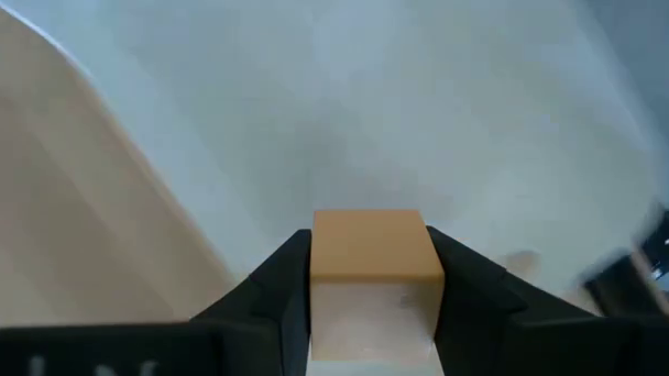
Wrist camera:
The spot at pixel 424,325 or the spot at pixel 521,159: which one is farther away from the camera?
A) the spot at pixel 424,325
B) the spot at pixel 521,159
B) the spot at pixel 521,159

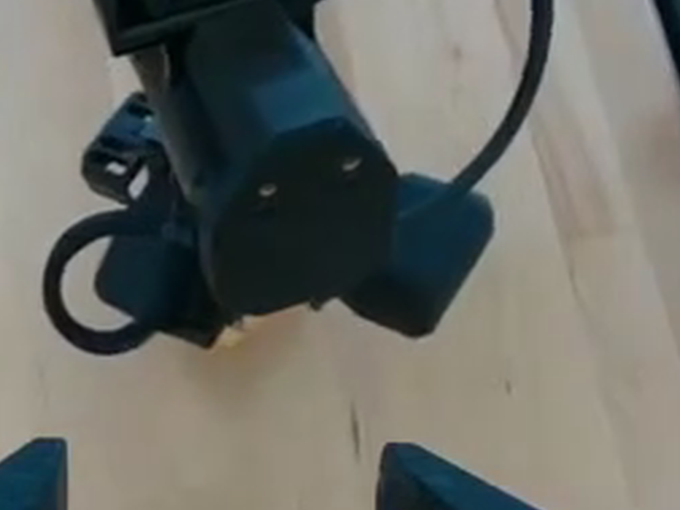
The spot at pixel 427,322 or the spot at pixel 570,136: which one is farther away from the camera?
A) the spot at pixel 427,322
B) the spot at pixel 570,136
B) the spot at pixel 570,136

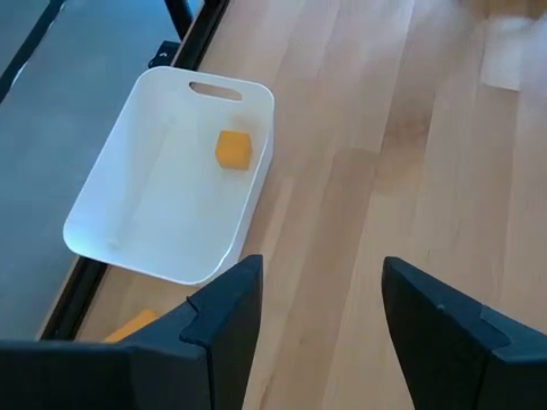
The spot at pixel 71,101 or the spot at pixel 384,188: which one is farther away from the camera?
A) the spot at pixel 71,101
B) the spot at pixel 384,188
A) the spot at pixel 71,101

